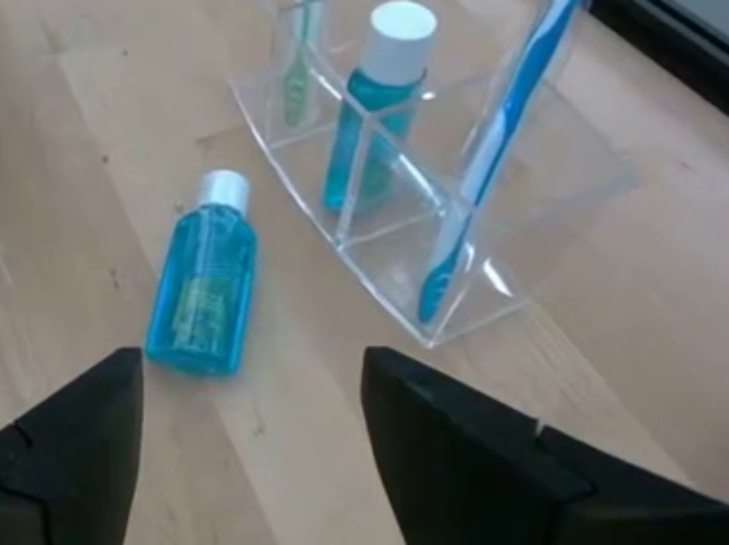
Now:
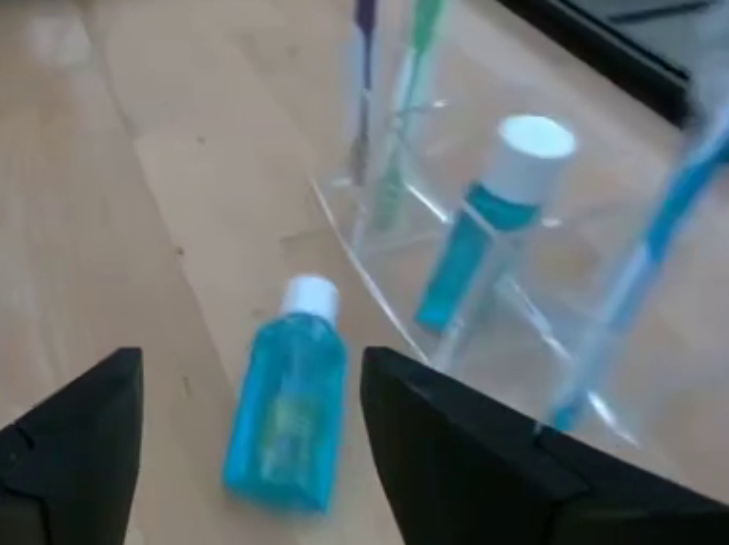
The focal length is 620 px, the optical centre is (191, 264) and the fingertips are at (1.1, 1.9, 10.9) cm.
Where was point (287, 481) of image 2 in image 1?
[201, 348]
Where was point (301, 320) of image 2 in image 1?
[213, 211]
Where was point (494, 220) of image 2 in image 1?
[370, 103]
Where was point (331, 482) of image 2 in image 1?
[241, 349]
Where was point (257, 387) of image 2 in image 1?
[174, 271]
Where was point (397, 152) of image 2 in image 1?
[301, 45]
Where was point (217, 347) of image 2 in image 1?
[140, 240]
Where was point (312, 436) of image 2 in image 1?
[223, 310]
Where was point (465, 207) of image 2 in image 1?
[345, 93]
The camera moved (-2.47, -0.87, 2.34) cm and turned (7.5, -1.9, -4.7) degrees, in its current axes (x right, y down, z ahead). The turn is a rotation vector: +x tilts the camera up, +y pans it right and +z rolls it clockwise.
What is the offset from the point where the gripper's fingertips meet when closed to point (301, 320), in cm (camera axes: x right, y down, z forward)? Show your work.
Same point in image 1: (213, 211)
Lens distortion: small
Corrected for the turn = (213, 211) rotated by (-7.5, 1.9, 4.7) degrees = (234, 295)
Shift in x = 234 - 301 = -67 px
Pixels from centre = 234 - 191 = 43 px
Depth = (focal length · move right - pixels from centre · move ahead) / shift = (620 · (-2.47) - 43 · 2.34) / (-67) = (-1531.4 - 100.62) / (-67) = -1632.02 / (-67) = 24.4 cm
Right of the camera = (x - centre x) · depth / focal length = (301 - 191) · 24.4 / 620 = 4.3 cm
Down from the camera = (y - centre y) · depth / focal length = (320 - 264) · 24.4 / 620 = 2.2 cm
Offset = (right, down, depth) - fingertips = (4.3, 2.2, 24.4) - (1.1, 1.9, 10.9) = (3.2, 0.3, 13.5) cm
Is that point where the fingertips would close? no
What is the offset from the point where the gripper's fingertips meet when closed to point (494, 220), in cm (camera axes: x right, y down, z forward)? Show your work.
Same point in image 1: (370, 103)
Lens distortion: small
Corrected for the turn = (370, 103) rotated by (-7.5, 1.9, 4.7) degrees = (397, 202)
Shift in x = 397 - 494 = -97 px
Pixels from centre = 397 - 191 = 206 px
Depth = (focal length · move right - pixels from centre · move ahead) / shift = (620 · (-2.47) - 206 · 2.34) / (-97) = (-1531.4 - 482.04) / (-97) = -2013.44 / (-97) = 20.8 cm
Right of the camera = (x - centre x) · depth / focal length = (494 - 191) · 20.8 / 620 = 10.2 cm
Down from the camera = (y - centre y) · depth / focal length = (220 - 264) · 20.8 / 620 = -1.5 cm
Offset = (right, down, depth) - fingertips = (10.2, -1.5, 20.8) - (1.1, 1.9, 10.9) = (9.1, -3.4, 9.9) cm
Is that point where the fingertips would close? no
